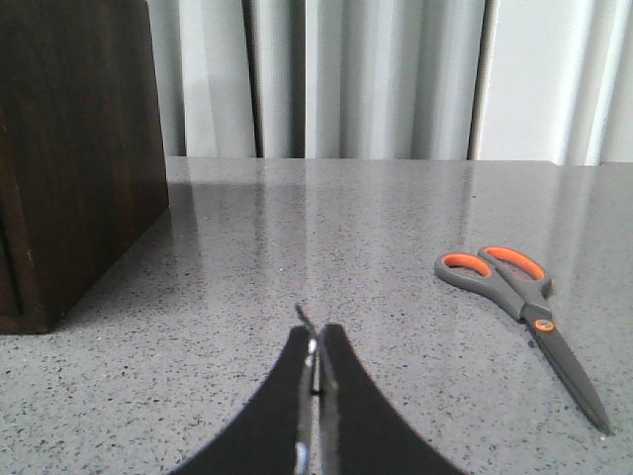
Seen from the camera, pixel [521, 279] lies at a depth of thirty-five centimetres.
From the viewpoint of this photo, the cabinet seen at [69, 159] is thirty-two centimetres away.
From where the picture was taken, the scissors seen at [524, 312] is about thirty-two centimetres away.
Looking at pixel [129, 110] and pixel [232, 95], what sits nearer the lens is pixel [129, 110].
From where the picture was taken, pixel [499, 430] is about twenty-three centimetres away.
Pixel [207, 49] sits sixty-eight centimetres from the camera.
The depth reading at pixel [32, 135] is twenty-eight centimetres.
